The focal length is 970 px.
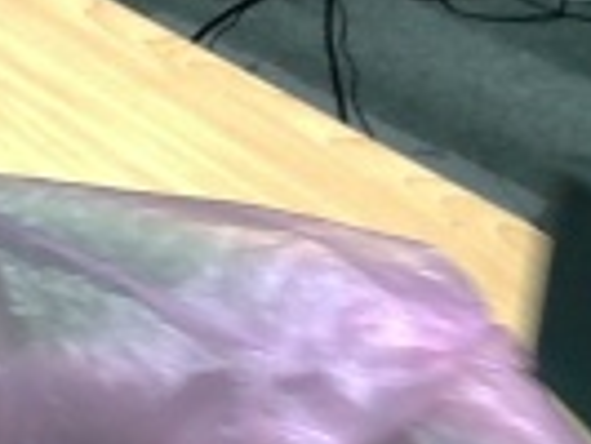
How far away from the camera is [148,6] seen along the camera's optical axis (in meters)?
1.712

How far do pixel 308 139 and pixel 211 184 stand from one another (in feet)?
0.215

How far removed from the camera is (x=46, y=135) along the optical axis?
0.474 meters

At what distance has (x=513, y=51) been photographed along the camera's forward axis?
1835 mm

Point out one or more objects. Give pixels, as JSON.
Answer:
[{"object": "film", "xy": [99, 424]}]

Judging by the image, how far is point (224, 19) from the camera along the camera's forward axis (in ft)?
5.684

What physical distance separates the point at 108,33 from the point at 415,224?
0.664 feet

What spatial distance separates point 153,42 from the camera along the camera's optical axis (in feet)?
1.798

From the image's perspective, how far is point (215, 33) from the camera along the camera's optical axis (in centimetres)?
170.0

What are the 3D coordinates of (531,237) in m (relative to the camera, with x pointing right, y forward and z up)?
(0.106, 0.493, -0.006)

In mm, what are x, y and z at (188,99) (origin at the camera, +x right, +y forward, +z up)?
(-57, 517, 65)

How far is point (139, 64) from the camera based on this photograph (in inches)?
20.86

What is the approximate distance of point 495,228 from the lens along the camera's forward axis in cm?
49.4

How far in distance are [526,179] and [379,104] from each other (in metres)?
0.249

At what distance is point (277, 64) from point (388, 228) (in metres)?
1.227
